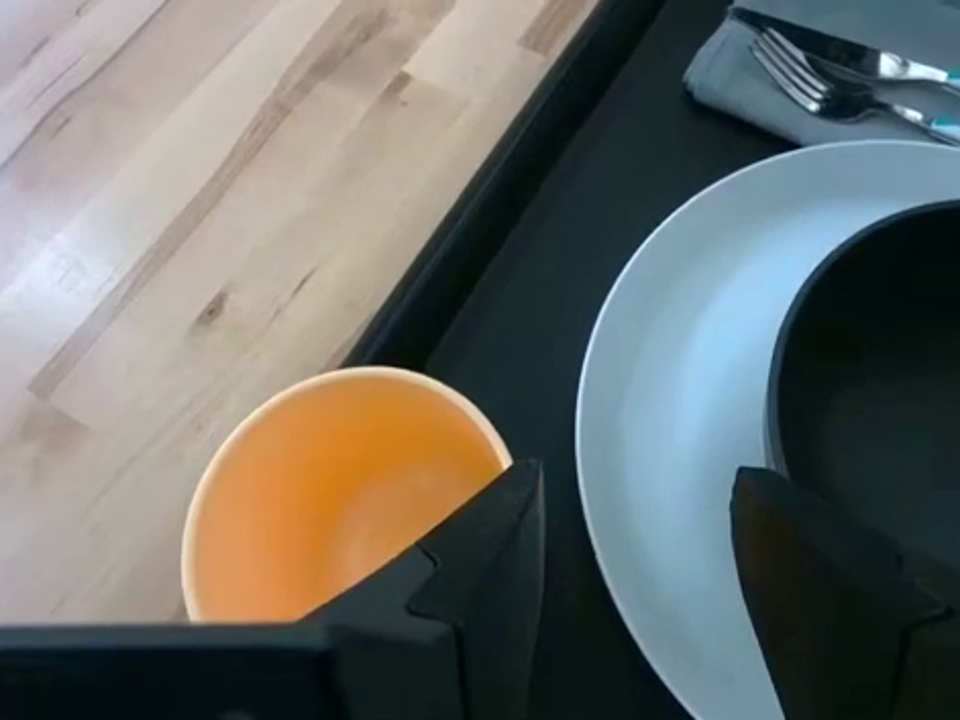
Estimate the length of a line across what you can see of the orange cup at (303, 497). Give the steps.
Real size: about 8.6 cm
Opposite edges: (182, 581), (458, 392)
Apparent size = sqrt((458 - 182)^2 + (581 - 392)^2) = 335 px
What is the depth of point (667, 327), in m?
0.286
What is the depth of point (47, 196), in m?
0.327
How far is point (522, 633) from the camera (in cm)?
8.4
